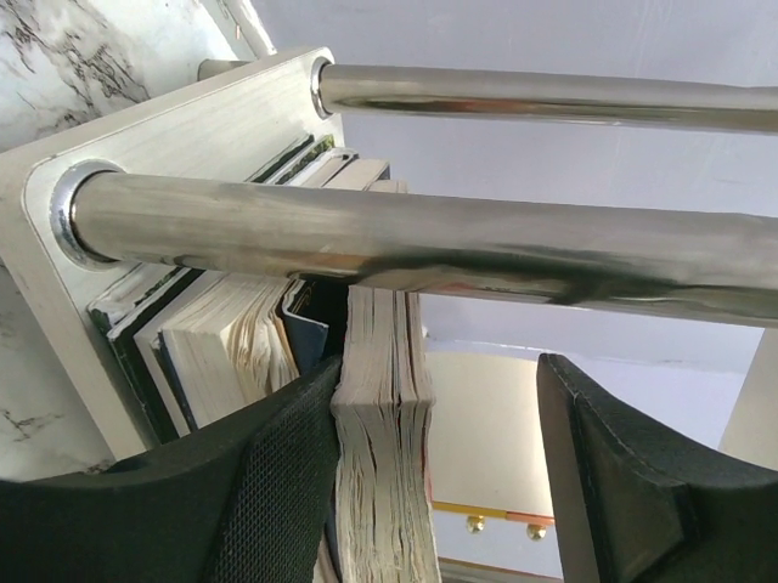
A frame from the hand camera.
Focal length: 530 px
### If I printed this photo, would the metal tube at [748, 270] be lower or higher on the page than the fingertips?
higher

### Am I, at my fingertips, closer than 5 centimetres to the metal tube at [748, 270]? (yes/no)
no

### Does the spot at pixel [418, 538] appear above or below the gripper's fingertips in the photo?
below

